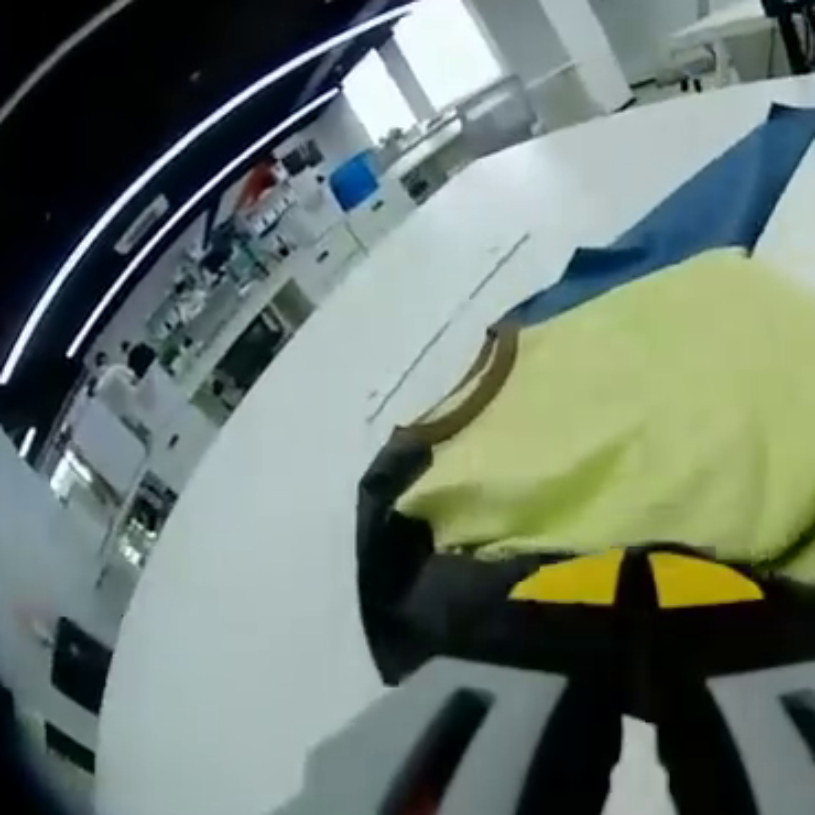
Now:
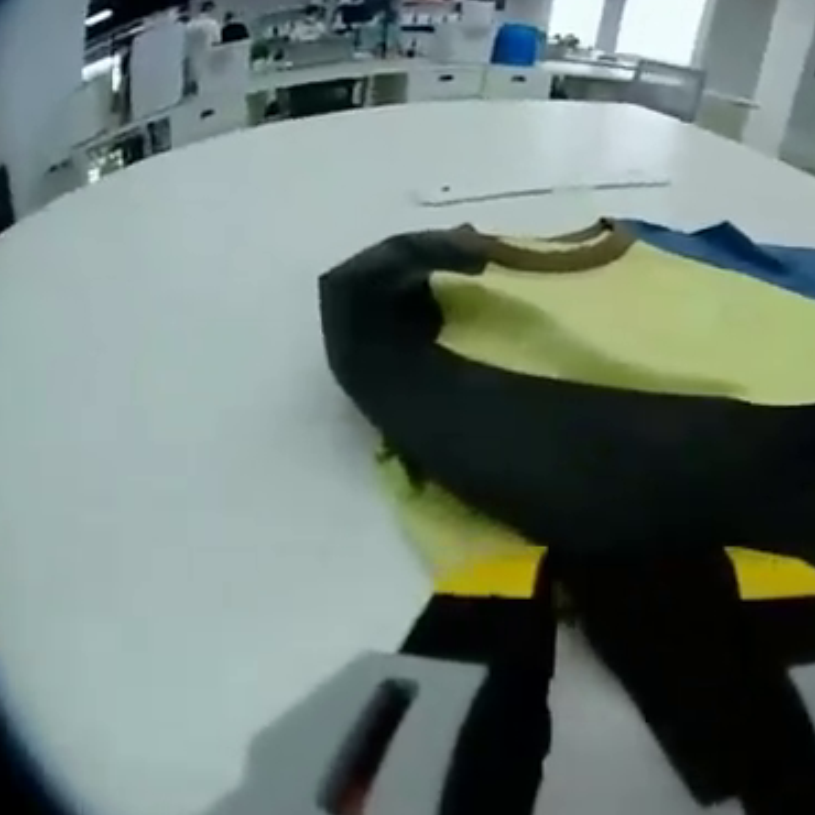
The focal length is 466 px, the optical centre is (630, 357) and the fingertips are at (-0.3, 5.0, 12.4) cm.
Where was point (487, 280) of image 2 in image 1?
[433, 474]
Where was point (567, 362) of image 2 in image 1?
[510, 509]
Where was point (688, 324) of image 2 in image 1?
[587, 384]
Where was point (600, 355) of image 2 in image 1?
[529, 487]
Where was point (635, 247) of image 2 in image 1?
[522, 338]
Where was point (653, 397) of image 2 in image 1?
[578, 498]
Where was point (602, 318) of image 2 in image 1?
[522, 443]
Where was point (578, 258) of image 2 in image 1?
[486, 389]
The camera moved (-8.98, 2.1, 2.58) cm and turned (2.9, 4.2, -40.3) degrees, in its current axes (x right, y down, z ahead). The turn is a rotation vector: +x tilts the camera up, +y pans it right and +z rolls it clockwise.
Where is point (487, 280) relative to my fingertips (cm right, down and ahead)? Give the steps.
Same point in image 1: (433, 474)
Lens distortion: too large to triangulate
Depth ≈ 22.0 cm
Right of the camera ≈ -7.0 cm
Down from the camera ≈ -3.8 cm
From the fingertips = (right, down, depth) − fingertips = (-7.0, -3.8, 22.0) − (-0.3, 5.0, 12.4) = (-6.7, -8.8, 9.6) cm
Would closing now pinch that exact spot? no
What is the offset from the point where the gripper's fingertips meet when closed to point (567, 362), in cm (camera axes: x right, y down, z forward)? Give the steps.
Same point in image 1: (510, 509)
Lens distortion: too large to triangulate
Depth ≈ 19.3 cm
Right of the camera = (x − centre x) × depth ÷ focal length = (567 − 630) × 19.3 ÷ 466 = -2.6 cm
Down from the camera = (y − centre y) × depth ÷ focal length = (362 − 357) × 19.3 ÷ 466 = 0.2 cm
From the fingertips = (right, down, depth) − fingertips = (-2.6, 0.2, 19.3) − (-0.3, 5.0, 12.4) = (-2.3, -4.8, 6.9) cm
Would closing now pinch that exact spot? no
